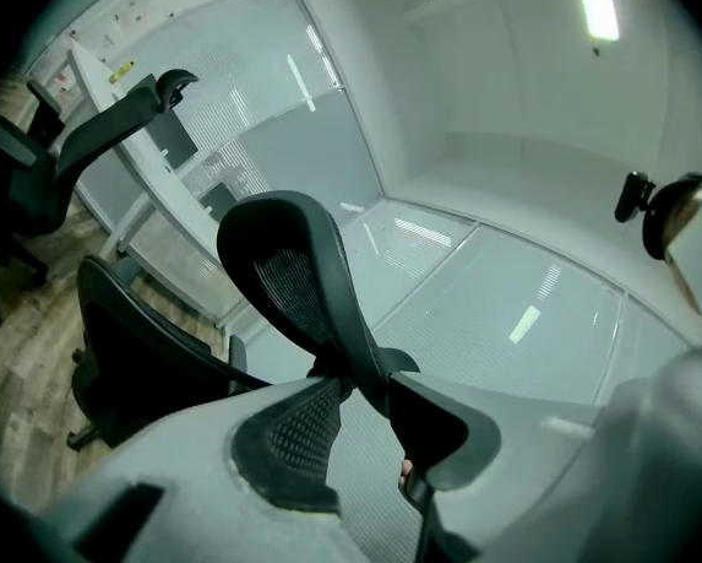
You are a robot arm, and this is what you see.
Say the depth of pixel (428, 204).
67.6 in

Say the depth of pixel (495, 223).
48.0 in

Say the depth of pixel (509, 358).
27.2 in

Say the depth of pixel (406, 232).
62.9 in

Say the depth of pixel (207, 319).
67.1 in

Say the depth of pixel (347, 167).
69.5 in

